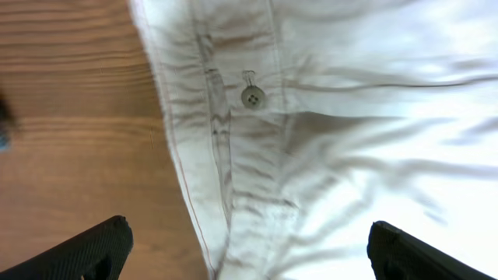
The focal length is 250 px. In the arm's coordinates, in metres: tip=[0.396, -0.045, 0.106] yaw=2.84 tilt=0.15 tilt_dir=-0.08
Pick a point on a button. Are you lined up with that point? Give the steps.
Button: at (253, 94)
Where the gripper would land: (270, 118)
Offset right in the image ≈ -0.013 m
Offset up in the image ≈ 0.018 m
Image right, in the arm's axes = (cos(yaw), sin(yaw)) = (cos(2.84), sin(2.84)) = (-0.955, 0.297)
Image up, in the arm's axes = (-sin(yaw), cos(yaw)) = (-0.297, -0.955)
Move = offset right × image right + offset up × image up = -0.013 × (-0.955, 0.297) + 0.018 × (-0.297, -0.955) = (0.007, -0.021) m
Target = tip + move = (0.396, -0.045) + (0.007, -0.021) = (0.403, -0.066) m
Length of the move = √(0.007² + (-0.021)²) = 0.022 m
Lined up (within 0.02 m)? 0.022 ≥ 0.02, so no
